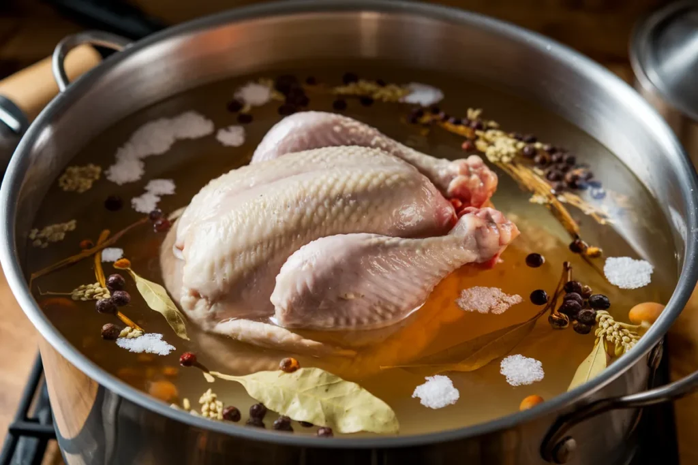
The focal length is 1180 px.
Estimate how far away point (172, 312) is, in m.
0.607
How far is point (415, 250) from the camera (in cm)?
59.7
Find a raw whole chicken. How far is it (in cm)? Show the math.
Pixel: (328, 234)
Endpoints: (163, 273), (490, 195)
Size in pixels = sqrt((490 - 163)^2 + (273 - 195)^2) = 336 px
Actual size ≈ 17.0 cm
Distance from the camera = focal length * actual size / size in pixels = 1180 * 17.0 / 336 = 59.7 cm
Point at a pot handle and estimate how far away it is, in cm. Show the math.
Pixel: (80, 41)
Endpoints: (51, 67), (120, 35)
Size in pixels = sqrt((120 - 51)^2 + (67 - 35)^2) = 76 px
Actual size ≈ 4.5 cm
Distance from the camera = focal length * actual size / size in pixels = 1180 * 4.5 / 76 = 69.9 cm
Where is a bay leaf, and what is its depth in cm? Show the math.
Pixel: (319, 399)
Endpoints: (211, 372), (397, 420)
Size in pixels = sqrt((397 - 211)^2 + (420 - 372)^2) = 192 px
Actual size ≈ 9.3 cm
Distance from the camera = focal length * actual size / size in pixels = 1180 * 9.3 / 192 = 57.2 cm
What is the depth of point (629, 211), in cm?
68.1
